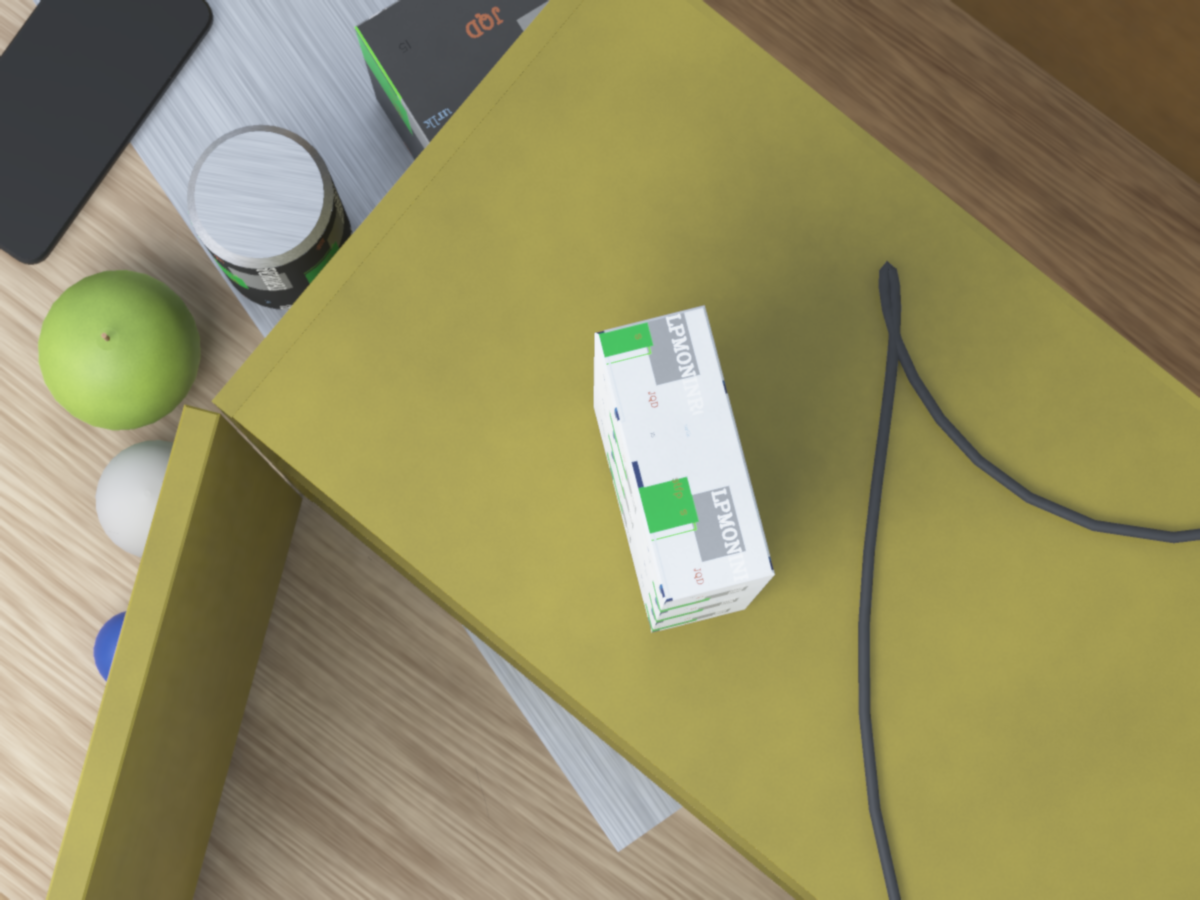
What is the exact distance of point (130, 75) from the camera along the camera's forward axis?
56.41 inches

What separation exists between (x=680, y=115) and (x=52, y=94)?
44.2cm

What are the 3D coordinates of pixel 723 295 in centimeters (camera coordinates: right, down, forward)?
(4.7, -5.8, 110.1)

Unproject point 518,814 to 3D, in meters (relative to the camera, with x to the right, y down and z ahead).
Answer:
(-0.039, 0.175, 1.401)

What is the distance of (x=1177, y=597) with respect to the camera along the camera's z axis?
1.09 m

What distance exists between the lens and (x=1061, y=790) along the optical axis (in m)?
1.08

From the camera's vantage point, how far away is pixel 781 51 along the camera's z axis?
2.31 m

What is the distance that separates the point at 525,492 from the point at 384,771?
349mm

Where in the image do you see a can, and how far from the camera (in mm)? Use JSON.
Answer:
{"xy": [267, 212], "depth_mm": 1310}

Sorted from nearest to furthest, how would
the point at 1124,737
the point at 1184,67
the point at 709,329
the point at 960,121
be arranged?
the point at 709,329 < the point at 1124,737 < the point at 1184,67 < the point at 960,121

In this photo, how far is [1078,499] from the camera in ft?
3.59

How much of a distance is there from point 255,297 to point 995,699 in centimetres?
47.4

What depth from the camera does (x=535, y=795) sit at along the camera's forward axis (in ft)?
4.60

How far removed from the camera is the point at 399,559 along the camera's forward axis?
1247 millimetres

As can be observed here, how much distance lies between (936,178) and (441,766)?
1021 mm

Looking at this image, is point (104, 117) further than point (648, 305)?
Yes

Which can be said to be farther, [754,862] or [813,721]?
[754,862]

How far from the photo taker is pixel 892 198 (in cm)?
110.6
